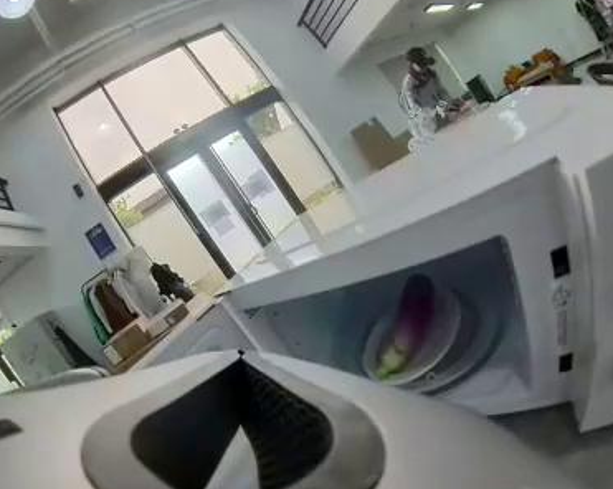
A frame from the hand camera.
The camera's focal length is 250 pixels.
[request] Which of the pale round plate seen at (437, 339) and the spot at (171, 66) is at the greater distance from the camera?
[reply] spot at (171, 66)
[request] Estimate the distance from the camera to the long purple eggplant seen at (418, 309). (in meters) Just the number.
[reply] 0.33
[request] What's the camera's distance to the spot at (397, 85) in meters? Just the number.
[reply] 4.34
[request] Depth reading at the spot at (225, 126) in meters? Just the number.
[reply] 3.57
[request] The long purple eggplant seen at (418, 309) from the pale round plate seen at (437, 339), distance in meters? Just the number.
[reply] 0.05
